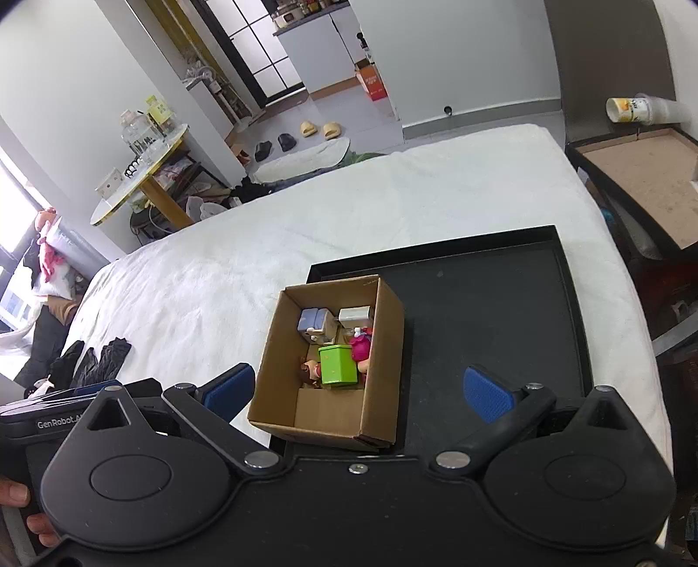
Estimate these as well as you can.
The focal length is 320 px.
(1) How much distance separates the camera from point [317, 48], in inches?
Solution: 83.2
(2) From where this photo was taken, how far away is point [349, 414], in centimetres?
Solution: 39.5
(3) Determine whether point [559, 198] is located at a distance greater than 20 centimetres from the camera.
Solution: Yes.
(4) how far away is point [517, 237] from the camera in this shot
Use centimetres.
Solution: 43.3
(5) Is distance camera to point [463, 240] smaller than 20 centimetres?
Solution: No.
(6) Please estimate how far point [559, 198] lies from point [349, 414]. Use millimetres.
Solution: 481
